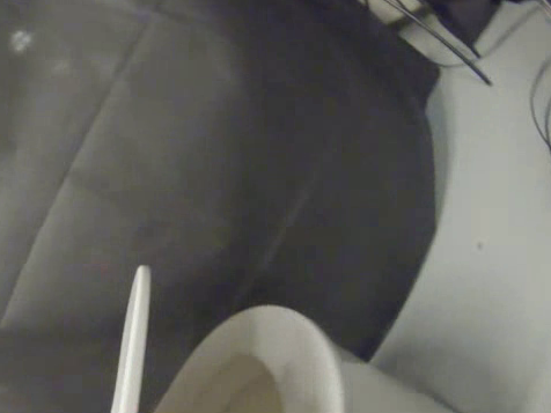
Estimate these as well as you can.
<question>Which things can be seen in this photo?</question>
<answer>A dark creased sheet, a pale surface, some thin dark cables, a thin white pointed piece and a white rounded piece with an opening.</answer>
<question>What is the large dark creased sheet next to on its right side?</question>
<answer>A pale, smooth surface</answer>
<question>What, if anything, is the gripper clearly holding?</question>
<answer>Nothing that can be clearly seen</answer>
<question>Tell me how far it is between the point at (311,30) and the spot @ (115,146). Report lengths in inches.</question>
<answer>16.8</answer>
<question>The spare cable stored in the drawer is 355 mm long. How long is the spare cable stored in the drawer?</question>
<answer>The spare cable in the drawer is 355 mm long.</answer>
